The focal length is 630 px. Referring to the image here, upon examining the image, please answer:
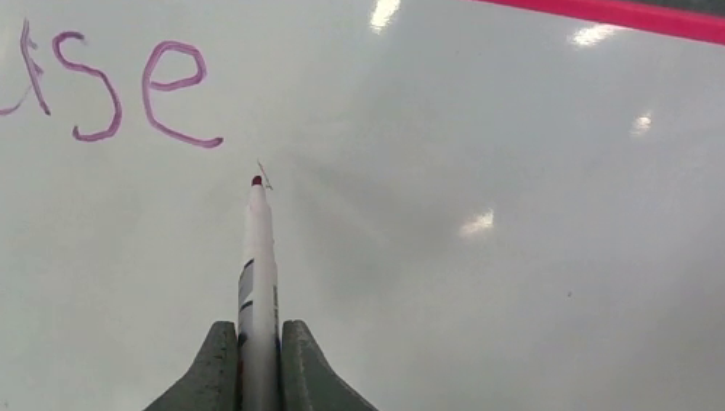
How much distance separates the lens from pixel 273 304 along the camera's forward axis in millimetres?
141

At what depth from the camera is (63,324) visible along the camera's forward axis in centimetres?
25.5

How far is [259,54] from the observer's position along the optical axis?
19.3 cm

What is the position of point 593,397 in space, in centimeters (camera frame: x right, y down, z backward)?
(7.7, 6.5, -21.9)

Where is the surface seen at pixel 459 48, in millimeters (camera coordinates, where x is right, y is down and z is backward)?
(26, -43, -182)

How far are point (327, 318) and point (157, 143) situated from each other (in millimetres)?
87

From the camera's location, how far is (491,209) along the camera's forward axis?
0.198 metres

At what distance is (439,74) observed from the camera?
0.186 m

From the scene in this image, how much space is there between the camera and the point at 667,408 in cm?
21.6

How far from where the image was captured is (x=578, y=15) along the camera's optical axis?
0.174m

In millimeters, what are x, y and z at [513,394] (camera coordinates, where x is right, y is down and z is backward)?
(52, 67, -225)

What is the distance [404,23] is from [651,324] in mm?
118

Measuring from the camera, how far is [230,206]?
215mm

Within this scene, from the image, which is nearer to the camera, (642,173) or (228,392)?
(228,392)

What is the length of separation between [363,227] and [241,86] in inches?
2.35

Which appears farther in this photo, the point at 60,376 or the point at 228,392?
the point at 60,376

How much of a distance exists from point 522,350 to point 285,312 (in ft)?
0.272

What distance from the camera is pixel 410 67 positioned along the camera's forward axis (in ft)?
0.612

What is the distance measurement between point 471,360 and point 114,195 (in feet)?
0.465

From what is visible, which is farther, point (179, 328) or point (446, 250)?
point (179, 328)

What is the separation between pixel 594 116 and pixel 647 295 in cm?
5.9

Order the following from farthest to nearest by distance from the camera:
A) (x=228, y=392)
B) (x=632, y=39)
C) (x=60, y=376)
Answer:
(x=60, y=376)
(x=632, y=39)
(x=228, y=392)

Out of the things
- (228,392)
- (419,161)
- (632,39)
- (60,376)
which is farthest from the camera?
(60,376)
